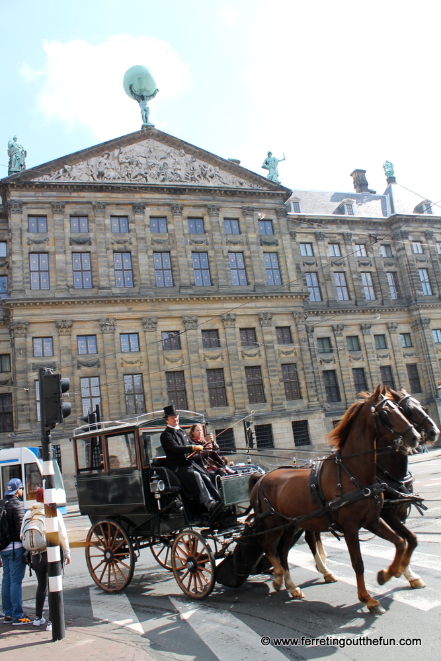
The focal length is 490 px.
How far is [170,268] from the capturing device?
34.5m

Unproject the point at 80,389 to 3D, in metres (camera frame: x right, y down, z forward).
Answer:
(-8.62, 3.66, 30.56)

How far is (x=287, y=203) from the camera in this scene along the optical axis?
143ft

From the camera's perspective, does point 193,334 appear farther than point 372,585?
Yes

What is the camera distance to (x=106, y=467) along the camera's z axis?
912cm

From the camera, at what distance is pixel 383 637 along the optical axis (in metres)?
5.16

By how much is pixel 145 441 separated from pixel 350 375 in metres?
33.2

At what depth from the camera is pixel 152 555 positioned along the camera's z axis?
482 inches

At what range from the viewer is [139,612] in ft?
23.8

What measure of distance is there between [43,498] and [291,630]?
4274 millimetres

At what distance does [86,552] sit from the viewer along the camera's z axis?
9102 millimetres

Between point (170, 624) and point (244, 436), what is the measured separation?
27103 millimetres

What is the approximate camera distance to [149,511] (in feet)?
27.6

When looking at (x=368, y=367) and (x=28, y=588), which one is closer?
(x=28, y=588)

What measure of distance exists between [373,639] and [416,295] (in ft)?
136

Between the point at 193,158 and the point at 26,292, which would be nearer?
the point at 26,292

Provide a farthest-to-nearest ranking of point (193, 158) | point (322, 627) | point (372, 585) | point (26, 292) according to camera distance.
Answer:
point (193, 158) > point (26, 292) > point (372, 585) > point (322, 627)

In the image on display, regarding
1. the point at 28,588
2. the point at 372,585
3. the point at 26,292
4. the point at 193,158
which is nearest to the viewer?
the point at 372,585

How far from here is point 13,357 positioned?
30172 mm

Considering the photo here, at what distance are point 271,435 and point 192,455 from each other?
26485 millimetres

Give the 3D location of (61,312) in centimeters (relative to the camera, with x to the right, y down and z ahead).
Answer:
(-1010, -111, 3134)

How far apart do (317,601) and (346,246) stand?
39.3m

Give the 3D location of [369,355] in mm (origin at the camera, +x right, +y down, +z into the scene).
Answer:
(12302, 2050, 40906)
